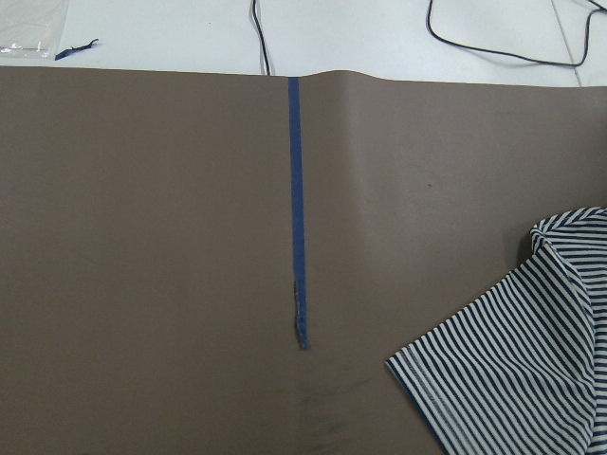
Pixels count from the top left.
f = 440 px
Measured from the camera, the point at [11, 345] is 12.3 inches away.
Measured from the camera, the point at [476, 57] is 23.7 inches away.
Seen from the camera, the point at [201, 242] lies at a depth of 14.0 inches.
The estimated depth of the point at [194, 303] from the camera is 13.3 inches.
